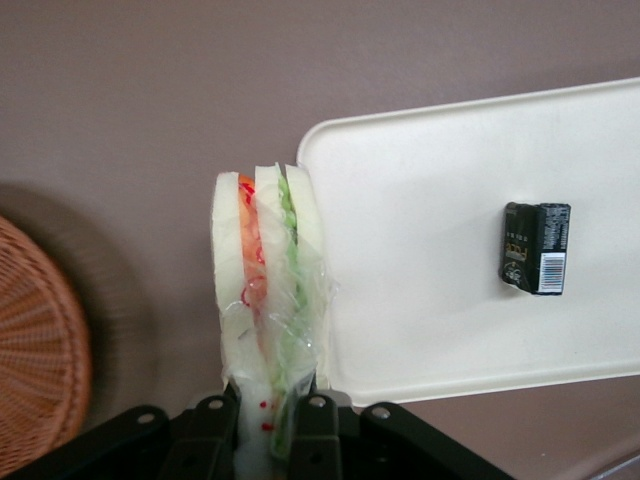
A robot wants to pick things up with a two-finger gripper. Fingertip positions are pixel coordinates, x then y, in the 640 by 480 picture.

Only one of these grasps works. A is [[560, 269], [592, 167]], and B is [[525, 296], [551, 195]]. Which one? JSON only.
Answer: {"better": "B", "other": "finger_hits_object"}

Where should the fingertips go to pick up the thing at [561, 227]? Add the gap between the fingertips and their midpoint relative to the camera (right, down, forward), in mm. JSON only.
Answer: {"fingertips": [[485, 259], [575, 228]], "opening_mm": 79, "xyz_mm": [177, -1, 329]}

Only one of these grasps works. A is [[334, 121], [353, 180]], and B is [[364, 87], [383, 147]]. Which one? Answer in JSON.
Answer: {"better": "B", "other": "off_balance"}

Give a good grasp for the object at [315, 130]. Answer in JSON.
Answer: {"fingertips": [[439, 92], [446, 124]]}

